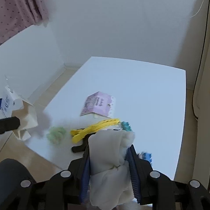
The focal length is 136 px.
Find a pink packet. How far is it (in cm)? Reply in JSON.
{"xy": [99, 105], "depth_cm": 29.9}
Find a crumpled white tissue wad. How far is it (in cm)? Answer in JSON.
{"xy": [109, 164], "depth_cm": 9.5}
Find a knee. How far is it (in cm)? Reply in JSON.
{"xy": [6, 184], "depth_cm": 23.2}
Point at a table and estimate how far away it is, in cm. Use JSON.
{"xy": [148, 88], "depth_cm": 33.9}
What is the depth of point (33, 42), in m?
0.939
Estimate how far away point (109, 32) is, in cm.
89.8
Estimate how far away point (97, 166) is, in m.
0.098
